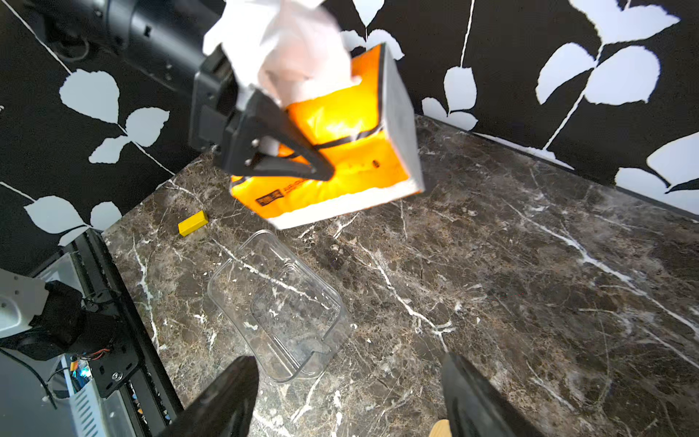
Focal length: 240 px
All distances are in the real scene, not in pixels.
The estimated distance from the point at 320,34 to the point at 408,128 is 9.0cm.
From the viewpoint of this photo, the point at 609,298 is 34.6cm away.
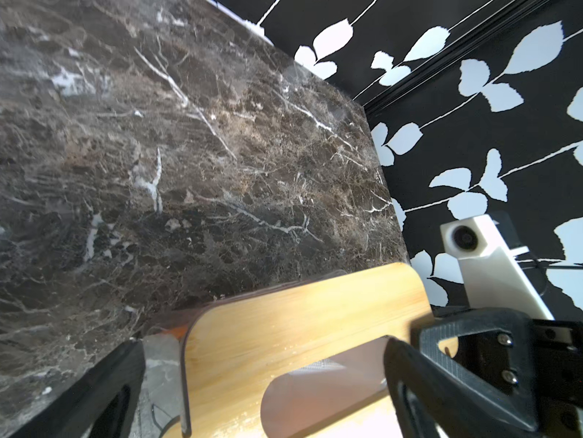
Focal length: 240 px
The estimated distance from the point at 53,277 to the point at 541,283 is 82.9cm.
From the viewpoint of this photo, the point at 55,21 is 21.2cm away.
